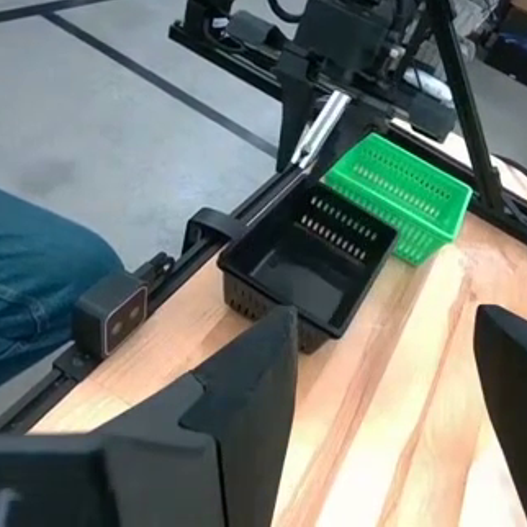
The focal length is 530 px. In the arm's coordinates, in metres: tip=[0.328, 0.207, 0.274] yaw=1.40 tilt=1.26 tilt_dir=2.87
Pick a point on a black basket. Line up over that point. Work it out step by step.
Black basket: at (305, 259)
Spot straight below the gripper: below the picture
Offset right in the picture ~ 0.040 m
Offset up in the picture ~ 0.303 m
Picture right, in the arm's axes = (cos(yaw), sin(yaw)) = (cos(1.40), sin(1.40)) = (0.170, 0.985)
Picture up, in the arm's axes = (-sin(yaw), cos(yaw)) = (-0.985, 0.170)
Move = offset right * picture right + offset up * picture up = 0.040 * (0.170, 0.985) + 0.303 * (-0.985, 0.170) = (-0.292, 0.091) m
New position = tip + move = (0.328, 0.207) + (-0.292, 0.091) = (0.036, 0.298) m
Distance to move = sqrt((-0.292)**2 + 0.091**2) = 0.306 m
Lined up before moving (within 0.02 m)? 0.306 >= 0.02, so no
